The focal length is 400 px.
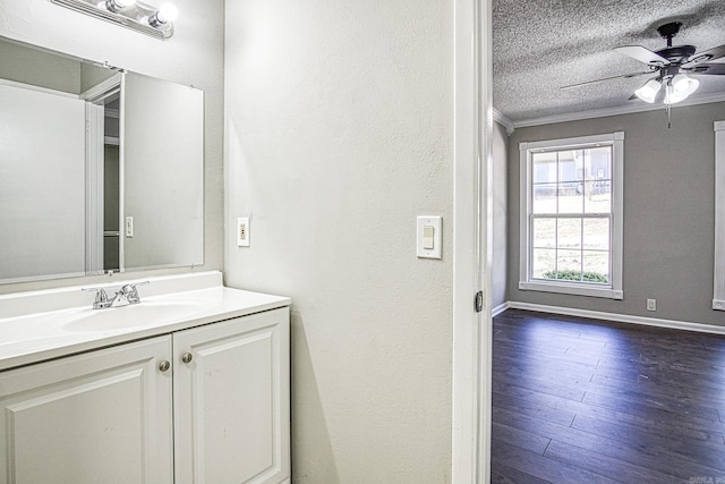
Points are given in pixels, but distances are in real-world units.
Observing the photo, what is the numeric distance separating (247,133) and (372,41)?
72 centimetres

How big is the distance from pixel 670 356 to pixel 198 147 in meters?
4.08

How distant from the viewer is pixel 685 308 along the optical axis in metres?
4.28

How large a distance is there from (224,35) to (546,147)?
171 inches

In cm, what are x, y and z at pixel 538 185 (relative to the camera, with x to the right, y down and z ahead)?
(230, -74, 517)

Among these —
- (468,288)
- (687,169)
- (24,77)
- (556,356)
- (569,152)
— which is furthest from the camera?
(569,152)

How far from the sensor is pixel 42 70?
4.51 feet

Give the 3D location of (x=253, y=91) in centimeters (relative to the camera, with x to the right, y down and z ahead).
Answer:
(-48, -66, 173)

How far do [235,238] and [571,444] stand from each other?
201 centimetres

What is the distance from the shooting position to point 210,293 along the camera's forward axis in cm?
173

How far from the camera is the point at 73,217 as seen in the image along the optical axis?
1.46 meters

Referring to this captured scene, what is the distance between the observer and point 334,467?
1460 millimetres

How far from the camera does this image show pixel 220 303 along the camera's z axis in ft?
4.91

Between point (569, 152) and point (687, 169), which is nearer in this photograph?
point (687, 169)

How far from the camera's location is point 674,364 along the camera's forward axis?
328 cm

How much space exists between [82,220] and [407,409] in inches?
53.5

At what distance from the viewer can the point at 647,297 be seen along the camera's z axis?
14.7 feet

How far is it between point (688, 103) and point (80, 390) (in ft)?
18.2

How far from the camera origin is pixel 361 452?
4.53 ft

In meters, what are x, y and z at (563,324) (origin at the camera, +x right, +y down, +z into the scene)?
(2.28, 0.94, 4.49)

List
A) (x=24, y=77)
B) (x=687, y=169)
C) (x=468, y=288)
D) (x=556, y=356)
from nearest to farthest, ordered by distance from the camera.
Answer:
(x=468, y=288) → (x=24, y=77) → (x=556, y=356) → (x=687, y=169)

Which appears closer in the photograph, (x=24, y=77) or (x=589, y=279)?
(x=24, y=77)
